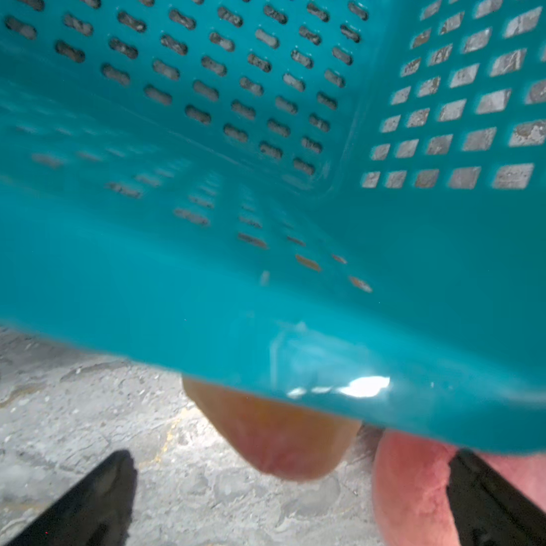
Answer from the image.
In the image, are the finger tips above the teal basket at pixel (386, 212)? no
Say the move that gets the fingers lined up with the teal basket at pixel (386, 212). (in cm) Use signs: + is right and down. (+3.2, -5.5)
